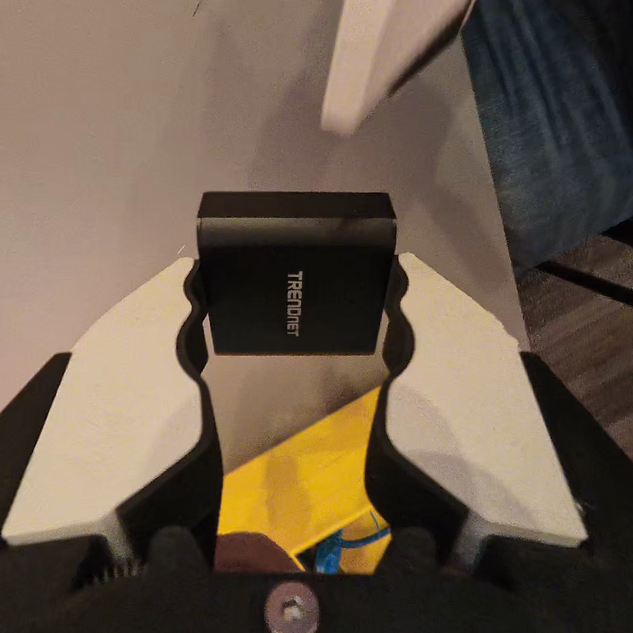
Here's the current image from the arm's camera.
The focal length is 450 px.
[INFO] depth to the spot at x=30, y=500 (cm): 6
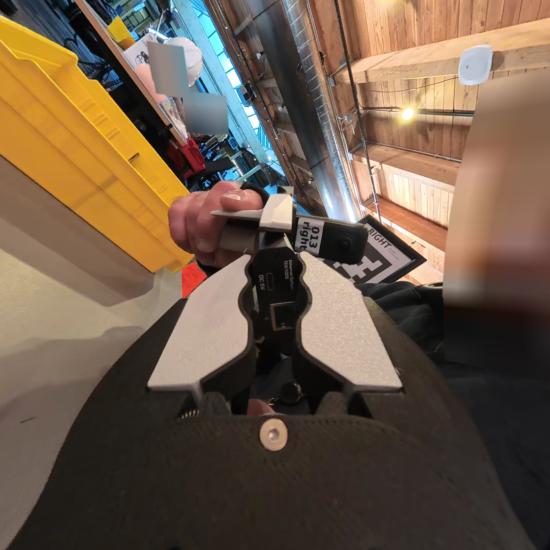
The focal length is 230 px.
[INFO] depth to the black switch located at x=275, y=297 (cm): 12
